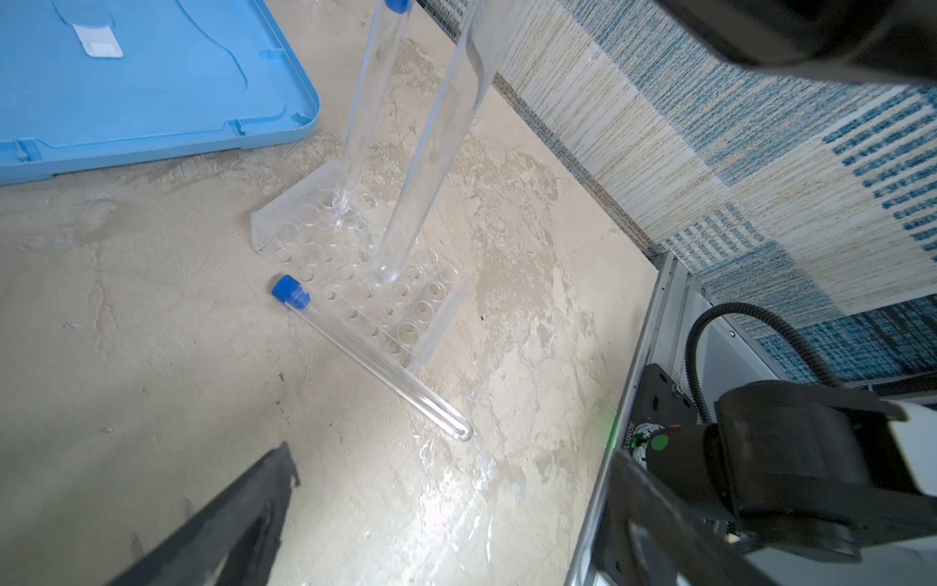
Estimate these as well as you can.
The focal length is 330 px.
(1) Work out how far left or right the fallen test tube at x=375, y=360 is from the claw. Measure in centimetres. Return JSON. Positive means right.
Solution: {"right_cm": -5.0}
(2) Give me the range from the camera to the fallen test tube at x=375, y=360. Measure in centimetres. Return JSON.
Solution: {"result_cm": 22.8}
